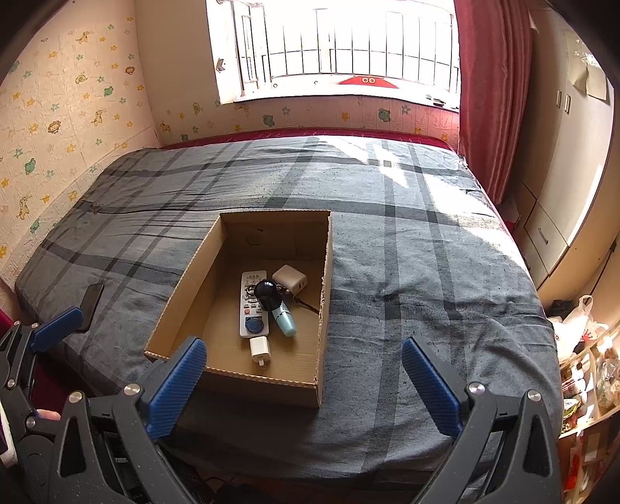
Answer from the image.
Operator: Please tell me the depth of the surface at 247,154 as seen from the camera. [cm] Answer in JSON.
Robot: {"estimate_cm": 90.5}
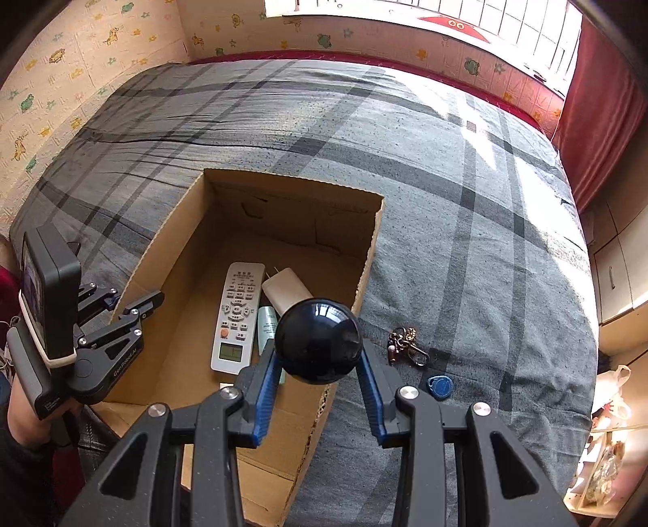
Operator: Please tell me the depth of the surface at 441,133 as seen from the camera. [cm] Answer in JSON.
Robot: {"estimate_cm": 44.5}
